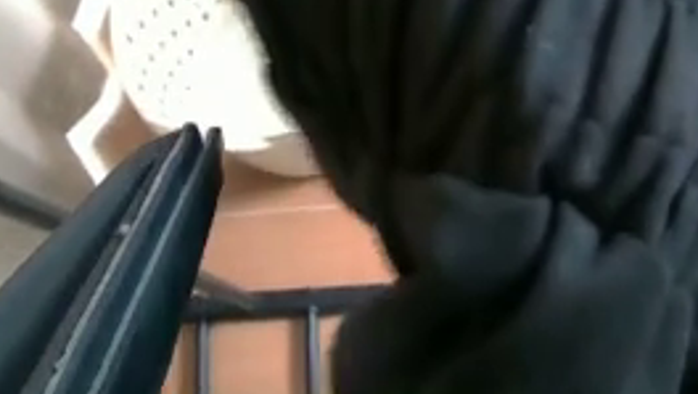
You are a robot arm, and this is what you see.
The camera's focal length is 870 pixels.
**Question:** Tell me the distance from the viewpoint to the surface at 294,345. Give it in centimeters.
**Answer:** 132.4 cm.

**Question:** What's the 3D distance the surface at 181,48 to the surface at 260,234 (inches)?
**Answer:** 12.2 in.

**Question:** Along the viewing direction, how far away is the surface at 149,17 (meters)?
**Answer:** 1.290 m.

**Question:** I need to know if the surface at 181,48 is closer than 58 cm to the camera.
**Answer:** No.

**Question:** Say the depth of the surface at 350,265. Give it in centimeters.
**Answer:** 134.8 cm.

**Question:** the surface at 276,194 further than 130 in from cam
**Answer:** No.

